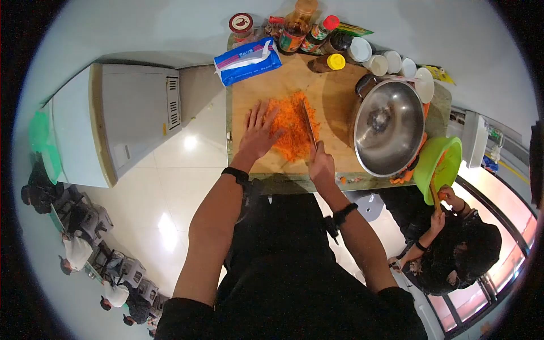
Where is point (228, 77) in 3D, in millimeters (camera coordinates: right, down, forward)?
(-133, -237, 415)

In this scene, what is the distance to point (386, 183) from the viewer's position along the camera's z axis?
29.79 inches

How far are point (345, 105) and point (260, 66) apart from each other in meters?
0.313

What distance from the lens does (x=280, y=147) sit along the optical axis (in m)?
0.561

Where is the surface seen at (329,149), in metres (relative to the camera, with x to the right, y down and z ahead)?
(0.196, -0.059, 0.636)

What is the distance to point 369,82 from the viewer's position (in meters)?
0.405

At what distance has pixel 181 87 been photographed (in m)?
1.091

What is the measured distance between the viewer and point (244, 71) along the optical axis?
0.404m

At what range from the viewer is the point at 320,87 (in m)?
0.514

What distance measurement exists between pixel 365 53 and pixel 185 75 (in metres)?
1.196

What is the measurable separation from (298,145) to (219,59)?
370mm

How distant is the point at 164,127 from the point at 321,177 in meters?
1.014

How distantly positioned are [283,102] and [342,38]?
279 mm

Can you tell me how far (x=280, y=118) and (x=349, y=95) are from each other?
0.850ft

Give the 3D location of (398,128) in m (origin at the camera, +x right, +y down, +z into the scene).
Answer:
(0.485, -0.151, 0.565)

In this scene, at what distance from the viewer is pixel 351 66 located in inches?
19.28

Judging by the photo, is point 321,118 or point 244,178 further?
point 321,118

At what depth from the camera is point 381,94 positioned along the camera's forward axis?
1.734 ft

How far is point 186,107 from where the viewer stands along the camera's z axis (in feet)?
3.847
